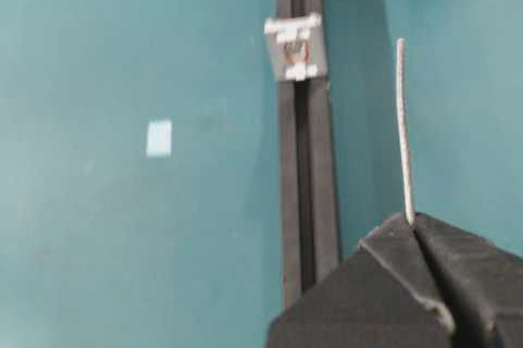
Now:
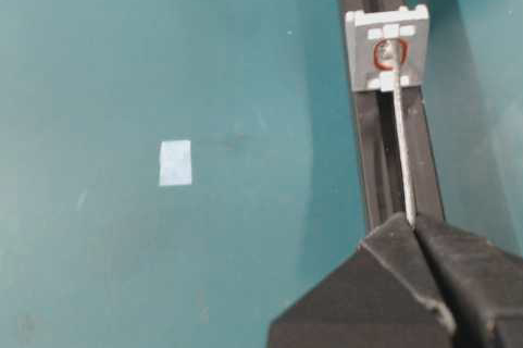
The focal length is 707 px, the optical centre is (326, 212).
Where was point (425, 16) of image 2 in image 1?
[316, 23]
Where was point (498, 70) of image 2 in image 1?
[413, 65]
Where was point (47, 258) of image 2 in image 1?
[62, 209]
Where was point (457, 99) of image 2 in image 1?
[377, 88]
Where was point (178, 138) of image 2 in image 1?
[161, 119]
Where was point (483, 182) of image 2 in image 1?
[389, 151]
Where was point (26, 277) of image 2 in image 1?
[46, 223]
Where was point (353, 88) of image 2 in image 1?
[276, 79]
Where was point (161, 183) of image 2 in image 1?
[147, 154]
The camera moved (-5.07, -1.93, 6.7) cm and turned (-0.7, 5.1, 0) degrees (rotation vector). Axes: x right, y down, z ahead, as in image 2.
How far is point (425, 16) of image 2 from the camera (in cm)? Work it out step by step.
Same point in image 1: (316, 23)
Lens distortion: small
Corrected for the turn = (316, 23) rotated by (0.7, -5.1, 0) degrees = (253, 13)
Shift in x = 253 - 425 = -172 px
Pixels from centre = 253 - 326 = -73 px
Depth = (focal length * move right - pixels from centre * move ahead) / shift = (707 * (-5.07) - (-73) * 6.7) / (-172) = (-3584.49 - (-489.1)) / (-172) = -3095.39 / (-172) = 18.0 cm
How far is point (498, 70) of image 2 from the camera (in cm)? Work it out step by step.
Same point in image 1: (413, 65)
Lens distortion: small
Corrected for the turn = (413, 65) rotated by (0.7, -5.1, 0) degrees = (350, 57)
Shift in x = 350 - 498 = -148 px
Pixels from centre = 350 - 326 = 24 px
Depth = (focal length * move right - pixels from centre * move ahead) / shift = (707 * (-5.07) - 24 * 6.7) / (-148) = (-3584.49 - 160.8) / (-148) = -3745.29 / (-148) = 25.3 cm
